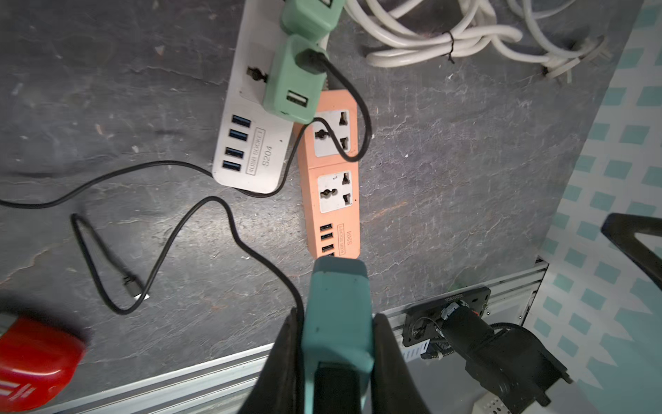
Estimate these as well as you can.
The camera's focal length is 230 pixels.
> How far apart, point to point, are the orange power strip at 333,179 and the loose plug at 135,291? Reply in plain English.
Roughly 0.194 m.
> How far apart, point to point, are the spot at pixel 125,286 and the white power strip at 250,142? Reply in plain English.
Roughly 0.158 m.
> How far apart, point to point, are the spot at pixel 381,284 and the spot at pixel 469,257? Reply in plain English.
Roughly 0.179 m.
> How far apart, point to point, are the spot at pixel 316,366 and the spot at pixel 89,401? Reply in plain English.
Roughly 0.279 m.
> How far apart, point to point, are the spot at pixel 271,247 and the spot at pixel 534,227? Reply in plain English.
Roughly 0.507 m.
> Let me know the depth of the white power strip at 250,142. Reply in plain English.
Somewhere near 0.173 m.
